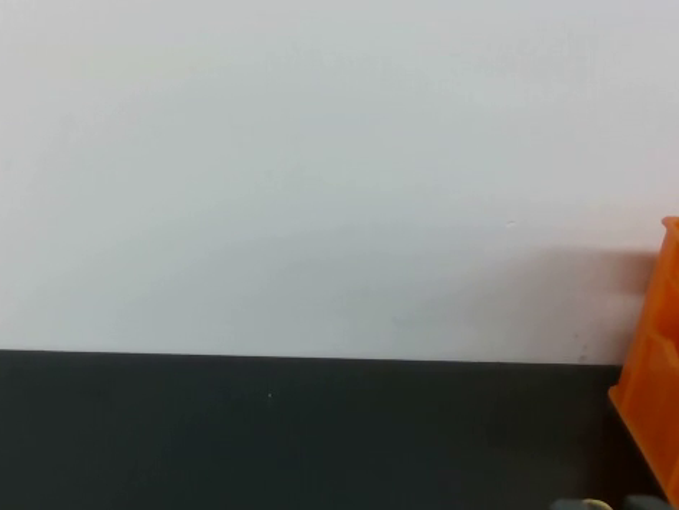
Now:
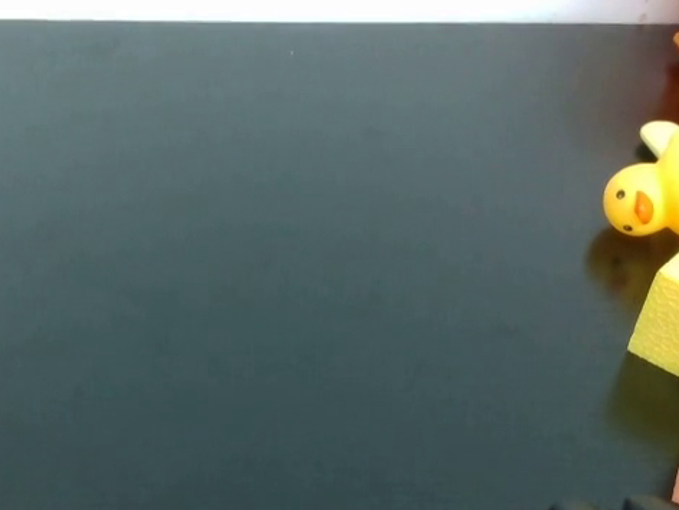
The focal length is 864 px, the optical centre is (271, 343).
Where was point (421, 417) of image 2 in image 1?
out of view
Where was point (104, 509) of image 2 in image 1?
out of view
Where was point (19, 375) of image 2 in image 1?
out of view
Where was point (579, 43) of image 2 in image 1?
[524, 388]
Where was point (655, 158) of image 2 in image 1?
out of view
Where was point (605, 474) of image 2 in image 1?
out of view
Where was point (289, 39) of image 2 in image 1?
[269, 377]
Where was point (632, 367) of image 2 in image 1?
out of view
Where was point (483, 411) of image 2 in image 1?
out of view
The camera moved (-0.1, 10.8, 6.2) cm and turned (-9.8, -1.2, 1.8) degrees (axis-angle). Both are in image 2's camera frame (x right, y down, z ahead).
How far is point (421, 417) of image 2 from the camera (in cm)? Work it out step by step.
Same point in image 1: out of view, so can't triangulate
Estimated depth ≈ 28.8 cm
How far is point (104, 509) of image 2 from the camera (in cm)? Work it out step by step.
Same point in image 1: out of view, so can't triangulate
Estimated depth ≈ 25.6 cm
